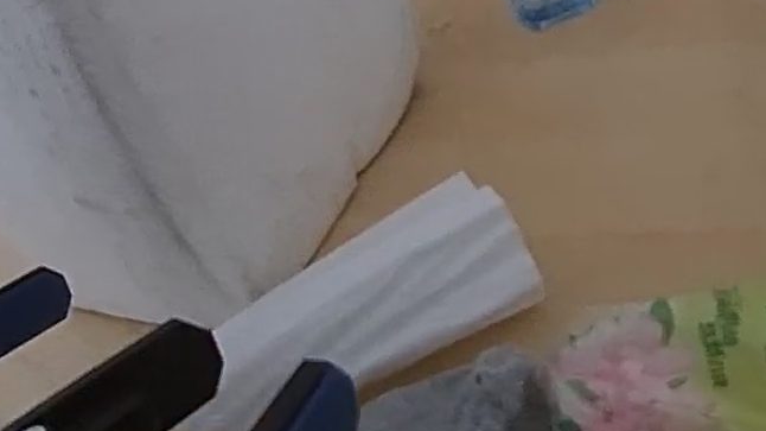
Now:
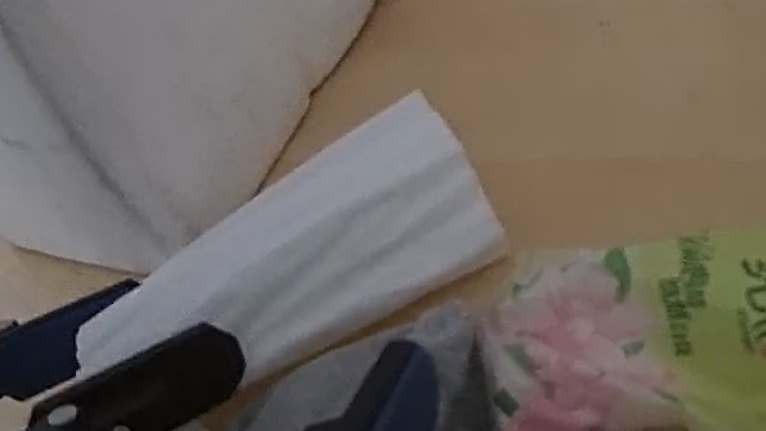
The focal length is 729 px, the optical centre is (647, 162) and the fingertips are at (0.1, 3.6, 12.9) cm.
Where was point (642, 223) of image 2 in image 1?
[670, 281]
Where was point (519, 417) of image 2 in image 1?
out of view
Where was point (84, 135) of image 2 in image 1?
[165, 201]
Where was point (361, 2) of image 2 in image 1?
[401, 94]
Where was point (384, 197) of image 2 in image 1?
[434, 249]
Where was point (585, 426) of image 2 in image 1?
out of view
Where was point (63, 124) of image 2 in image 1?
[145, 189]
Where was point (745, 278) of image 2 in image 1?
out of view
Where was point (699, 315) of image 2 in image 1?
[732, 352]
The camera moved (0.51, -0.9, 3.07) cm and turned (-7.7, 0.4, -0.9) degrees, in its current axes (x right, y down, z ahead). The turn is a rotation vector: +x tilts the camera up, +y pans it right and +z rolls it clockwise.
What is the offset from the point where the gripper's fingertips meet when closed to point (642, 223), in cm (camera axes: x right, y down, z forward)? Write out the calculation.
Match in image 1: (670, 281)
Lens distortion: small
Without the rotation = (670, 281) rotated by (7.7, -0.4, 0.9) degrees = (664, 182)
Disparity in y = 182 − 223 = -41 px
Pixels from centre = 182 − 162 = 20 px
Depth = (focal length × move down − pixels from centre × move ahead) ÷ disparity = (729 × (-0.9) − 20 × 3.07) ÷ (-41) = (-656.1 − 61.4) ÷ (-41) = -717.5 ÷ (-41) = 17.5 cm
Right of the camera = (x − centre x) × depth ÷ focal length = (642 − 647) × 17.5 ÷ 729 = -0.1 cm
Down from the camera = (y − centre y) × depth ÷ focal length = (223 − 162) × 17.5 ÷ 729 = 1.5 cm
From the fingertips = (right, down, depth) − fingertips = (-0.1, 1.5, 17.5) − (0.1, 3.6, 12.9) = (-0.2, -2.1, 4.6) cm
Is that point where the fingertips would close? no
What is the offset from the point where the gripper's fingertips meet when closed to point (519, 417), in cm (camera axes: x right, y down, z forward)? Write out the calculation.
Match in image 1: out of view, so can't triangulate
Depth ≈ 12.9 cm
Right of the camera ≈ -2.4 cm
Down from the camera ≈ 4.8 cm
From the fingertips = (right, down, depth) − fingertips = (-2.4, 4.8, 12.9) − (0.1, 3.6, 12.9) = (-2.5, 1.2, 0.0) cm
Is that point where the fingertips would close? maybe
